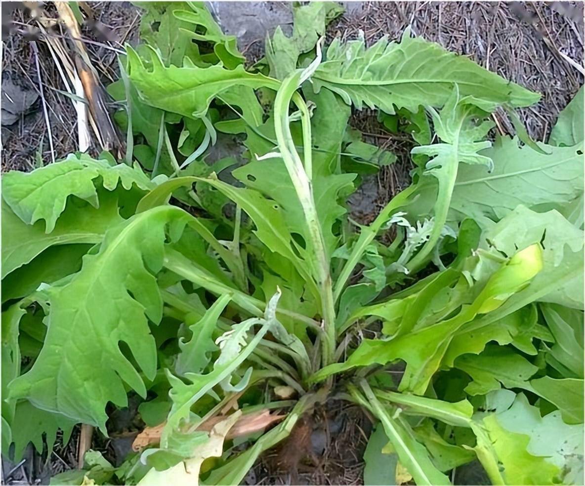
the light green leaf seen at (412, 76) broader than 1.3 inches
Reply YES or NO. YES.
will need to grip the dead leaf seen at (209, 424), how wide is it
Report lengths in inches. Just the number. 0.9
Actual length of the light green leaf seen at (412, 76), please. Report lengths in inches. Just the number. 7.7
